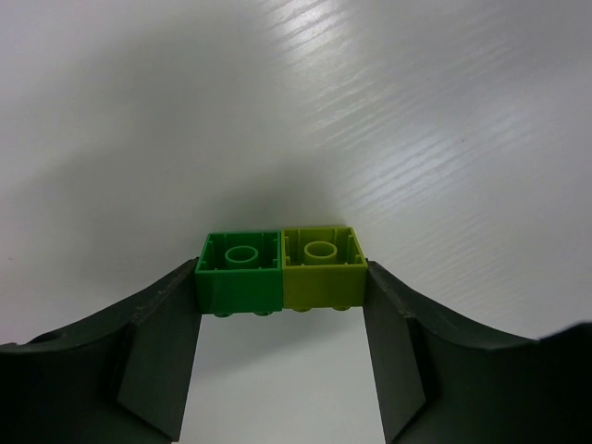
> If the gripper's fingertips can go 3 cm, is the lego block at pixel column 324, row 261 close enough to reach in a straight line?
yes
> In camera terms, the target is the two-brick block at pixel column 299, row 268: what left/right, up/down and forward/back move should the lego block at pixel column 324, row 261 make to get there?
left: 1.0 cm; down: 0.2 cm; back: 0.7 cm
